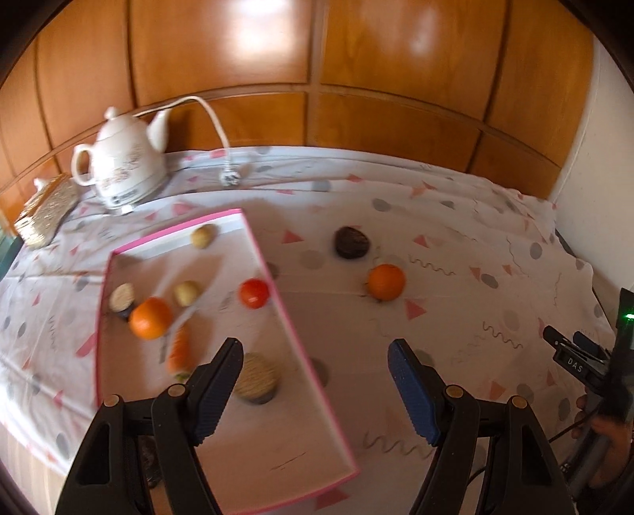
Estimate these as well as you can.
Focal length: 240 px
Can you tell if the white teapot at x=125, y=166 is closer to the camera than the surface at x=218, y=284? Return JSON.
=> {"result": false}
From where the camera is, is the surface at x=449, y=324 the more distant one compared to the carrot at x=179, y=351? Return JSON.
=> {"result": true}
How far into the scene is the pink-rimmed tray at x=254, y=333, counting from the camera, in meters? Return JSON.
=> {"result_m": 0.210}
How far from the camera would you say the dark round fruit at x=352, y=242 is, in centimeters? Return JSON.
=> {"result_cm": 27.6}
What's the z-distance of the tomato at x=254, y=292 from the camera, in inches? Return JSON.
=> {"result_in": 8.4}
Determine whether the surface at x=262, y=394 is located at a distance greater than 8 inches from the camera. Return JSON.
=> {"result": false}
